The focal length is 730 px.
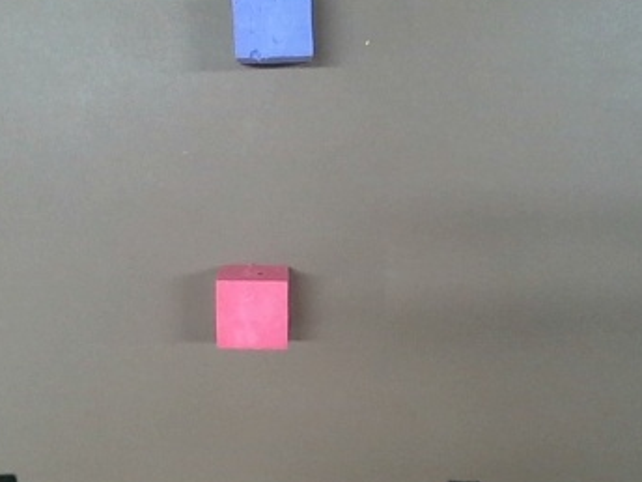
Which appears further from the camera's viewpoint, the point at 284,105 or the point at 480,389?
the point at 480,389

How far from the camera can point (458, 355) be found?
0.677m

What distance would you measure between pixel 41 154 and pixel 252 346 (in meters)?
0.254

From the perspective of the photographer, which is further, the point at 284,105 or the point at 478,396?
the point at 478,396

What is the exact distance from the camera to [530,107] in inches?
25.29

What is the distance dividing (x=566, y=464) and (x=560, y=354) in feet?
0.362

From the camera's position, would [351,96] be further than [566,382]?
No

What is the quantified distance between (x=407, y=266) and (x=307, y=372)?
0.136 metres

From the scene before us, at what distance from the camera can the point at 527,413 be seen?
689 mm

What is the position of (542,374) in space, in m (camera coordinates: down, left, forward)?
(0.124, -0.205, 0.683)

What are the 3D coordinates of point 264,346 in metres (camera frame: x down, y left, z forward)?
(0.089, 0.049, 0.609)

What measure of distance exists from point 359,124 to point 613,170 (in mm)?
229

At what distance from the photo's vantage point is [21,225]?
64.0 cm

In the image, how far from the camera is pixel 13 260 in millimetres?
645

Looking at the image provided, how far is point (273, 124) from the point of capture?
0.635m

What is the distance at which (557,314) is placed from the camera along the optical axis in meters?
0.674

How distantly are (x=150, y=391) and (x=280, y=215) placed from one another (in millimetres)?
207

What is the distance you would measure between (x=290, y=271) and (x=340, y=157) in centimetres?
11.2

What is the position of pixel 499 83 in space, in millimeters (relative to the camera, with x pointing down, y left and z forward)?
(-137, -154, 638)

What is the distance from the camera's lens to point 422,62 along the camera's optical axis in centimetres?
63.2

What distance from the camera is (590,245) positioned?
66.5 cm
